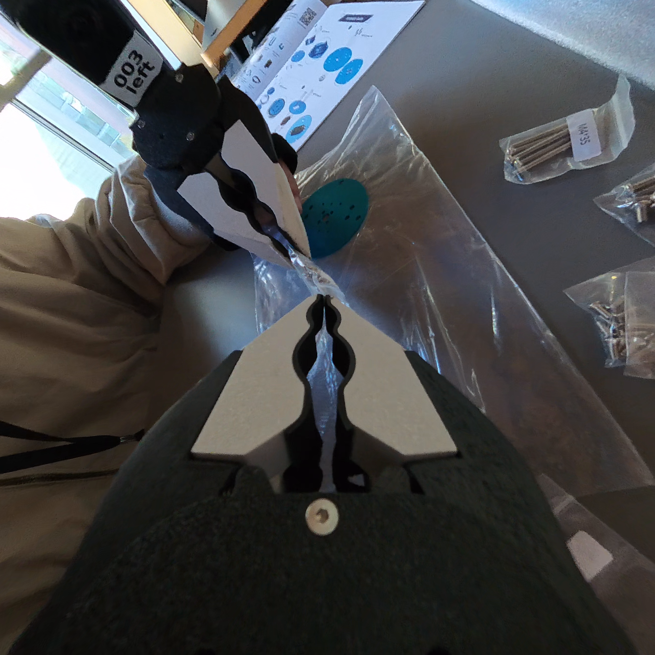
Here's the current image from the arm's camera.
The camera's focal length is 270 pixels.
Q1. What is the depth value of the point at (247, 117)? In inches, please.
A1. 7 in

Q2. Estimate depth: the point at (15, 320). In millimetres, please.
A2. 258 mm

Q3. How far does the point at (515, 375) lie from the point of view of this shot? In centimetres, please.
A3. 13 cm

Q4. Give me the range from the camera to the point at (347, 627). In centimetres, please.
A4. 4 cm

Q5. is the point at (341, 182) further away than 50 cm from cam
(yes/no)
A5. no

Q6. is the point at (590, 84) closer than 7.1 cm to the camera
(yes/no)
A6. no

